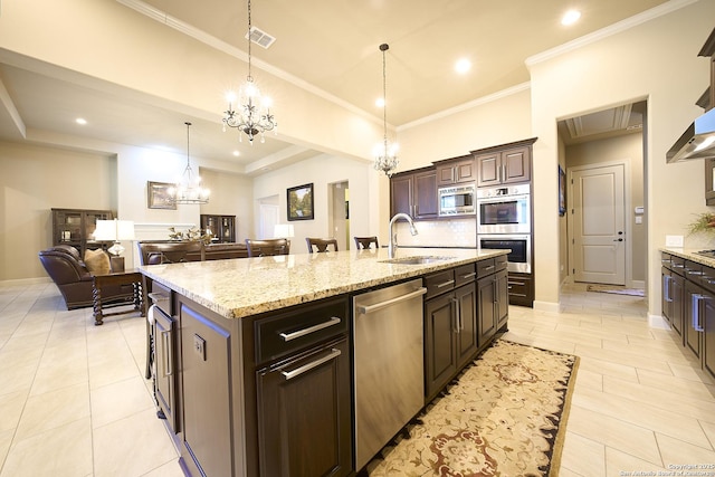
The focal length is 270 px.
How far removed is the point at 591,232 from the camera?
17.3 ft

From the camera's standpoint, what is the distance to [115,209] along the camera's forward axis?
6785 mm

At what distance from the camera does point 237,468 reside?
829mm

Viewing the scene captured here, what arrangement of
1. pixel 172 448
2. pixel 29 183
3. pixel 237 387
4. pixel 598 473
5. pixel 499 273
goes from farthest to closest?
pixel 29 183 > pixel 499 273 > pixel 172 448 > pixel 598 473 > pixel 237 387

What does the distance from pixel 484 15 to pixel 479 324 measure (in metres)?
3.09

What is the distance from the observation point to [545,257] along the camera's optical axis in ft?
11.6

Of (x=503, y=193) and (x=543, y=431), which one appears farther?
(x=503, y=193)

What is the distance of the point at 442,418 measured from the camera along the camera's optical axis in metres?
1.57

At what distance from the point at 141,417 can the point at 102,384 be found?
638 millimetres

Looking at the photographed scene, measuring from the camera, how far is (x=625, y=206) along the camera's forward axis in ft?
16.1

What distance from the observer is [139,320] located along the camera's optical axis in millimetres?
3541

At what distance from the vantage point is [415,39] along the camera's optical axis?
3141 millimetres

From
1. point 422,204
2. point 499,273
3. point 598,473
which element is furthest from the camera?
point 422,204

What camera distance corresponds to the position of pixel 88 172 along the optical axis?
6605 mm

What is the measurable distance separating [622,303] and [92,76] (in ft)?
21.9

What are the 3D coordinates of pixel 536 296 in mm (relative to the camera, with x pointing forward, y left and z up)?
(3654, -2439, -790)

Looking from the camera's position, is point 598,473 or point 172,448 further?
point 172,448

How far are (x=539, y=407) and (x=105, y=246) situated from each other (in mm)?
8544

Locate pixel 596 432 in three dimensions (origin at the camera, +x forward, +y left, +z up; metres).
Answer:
(1.43, -1.27, -1.03)

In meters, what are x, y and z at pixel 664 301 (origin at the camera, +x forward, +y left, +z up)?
(2.74, -3.13, -0.64)

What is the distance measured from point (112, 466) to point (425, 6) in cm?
410

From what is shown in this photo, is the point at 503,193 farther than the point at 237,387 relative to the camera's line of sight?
Yes

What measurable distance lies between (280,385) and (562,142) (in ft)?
20.8
